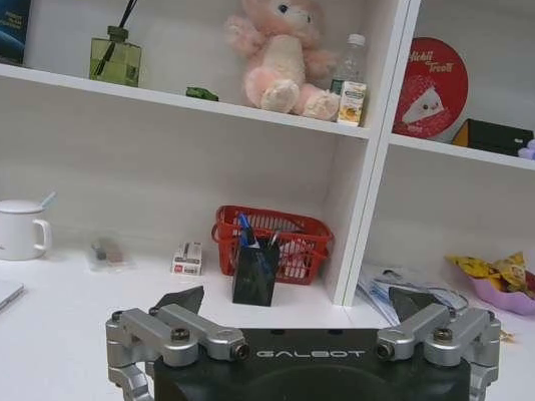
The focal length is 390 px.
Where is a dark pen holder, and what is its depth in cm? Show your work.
Pixel: (256, 274)
Endpoints: (250, 303), (261, 239)
Apparent size = sqrt((261 - 250)^2 + (303 - 239)^2) = 65 px
Physical size: about 11.3 cm
Distance from the camera = focal length * physical size / apparent size = 390 * 11.3 / 65 = 67.8 cm
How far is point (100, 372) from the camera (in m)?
0.45
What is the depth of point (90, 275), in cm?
67.2
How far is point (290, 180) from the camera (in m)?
0.88
